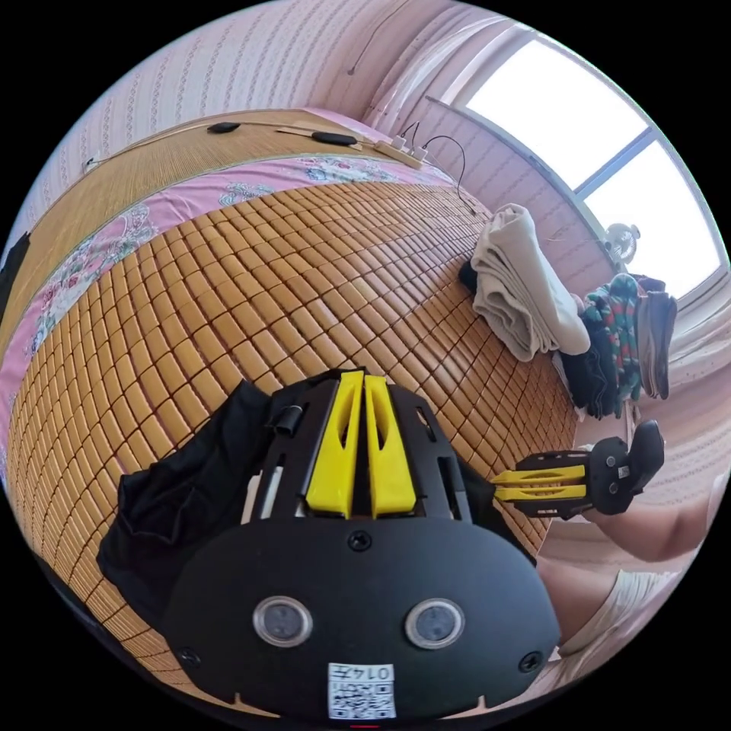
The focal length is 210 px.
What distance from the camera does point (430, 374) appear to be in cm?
30.4

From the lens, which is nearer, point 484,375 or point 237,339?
point 237,339

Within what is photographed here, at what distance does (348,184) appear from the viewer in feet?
1.35

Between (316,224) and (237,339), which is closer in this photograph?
(237,339)

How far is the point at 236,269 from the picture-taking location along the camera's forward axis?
241 millimetres

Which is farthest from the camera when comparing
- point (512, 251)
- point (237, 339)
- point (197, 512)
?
point (512, 251)

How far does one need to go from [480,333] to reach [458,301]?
3.07 inches

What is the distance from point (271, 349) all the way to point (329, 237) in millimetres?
226

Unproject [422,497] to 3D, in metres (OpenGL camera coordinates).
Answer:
(0.018, -0.041, -0.061)

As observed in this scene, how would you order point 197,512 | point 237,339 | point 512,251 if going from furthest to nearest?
point 512,251 → point 237,339 → point 197,512

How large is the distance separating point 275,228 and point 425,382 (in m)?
0.34

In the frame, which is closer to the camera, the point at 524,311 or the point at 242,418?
the point at 242,418

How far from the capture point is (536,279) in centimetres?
29.1

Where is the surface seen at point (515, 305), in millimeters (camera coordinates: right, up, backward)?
(270, 120, -323)

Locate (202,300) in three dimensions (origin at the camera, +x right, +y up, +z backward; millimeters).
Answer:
(-208, 89, -211)

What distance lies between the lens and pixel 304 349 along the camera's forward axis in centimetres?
24.4

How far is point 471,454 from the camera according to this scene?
0.29 meters

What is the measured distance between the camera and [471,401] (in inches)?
12.54

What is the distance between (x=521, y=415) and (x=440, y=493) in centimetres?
41.9

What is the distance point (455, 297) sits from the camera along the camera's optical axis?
0.39 m

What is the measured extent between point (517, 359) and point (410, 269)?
306 mm

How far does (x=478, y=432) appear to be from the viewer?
30.5cm

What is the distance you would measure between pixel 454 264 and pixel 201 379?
52.4 cm
